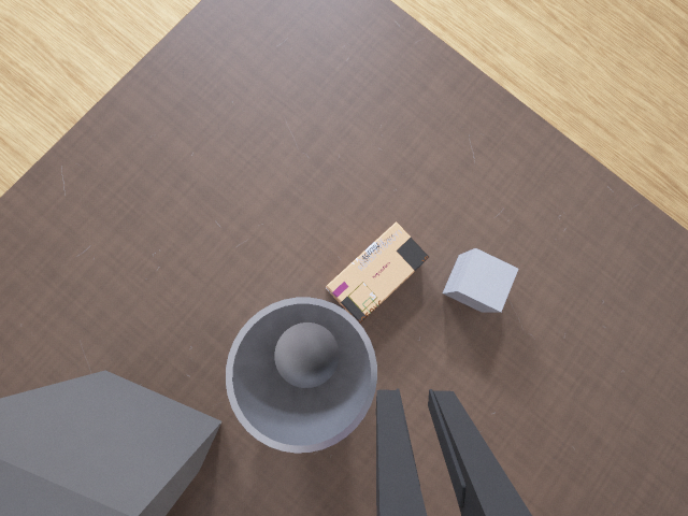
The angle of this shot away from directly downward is 9 deg.
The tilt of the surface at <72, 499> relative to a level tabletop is 0 deg.
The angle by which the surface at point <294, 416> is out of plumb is 7 deg.
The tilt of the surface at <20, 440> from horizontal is 90 deg.
